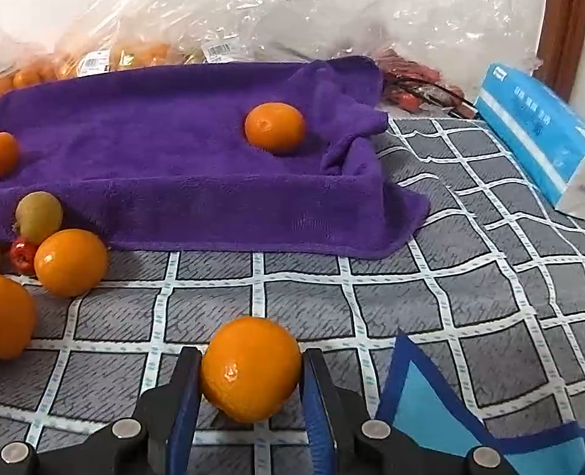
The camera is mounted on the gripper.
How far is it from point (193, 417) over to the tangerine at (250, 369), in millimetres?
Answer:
About 21 mm.
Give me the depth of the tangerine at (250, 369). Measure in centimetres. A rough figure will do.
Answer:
About 10 cm.
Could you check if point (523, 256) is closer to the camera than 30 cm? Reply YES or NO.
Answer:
YES.
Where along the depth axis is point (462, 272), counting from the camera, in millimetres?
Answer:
About 178 mm.
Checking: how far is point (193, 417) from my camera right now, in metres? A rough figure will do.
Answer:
About 0.09 m.
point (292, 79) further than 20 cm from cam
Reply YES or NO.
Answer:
YES.
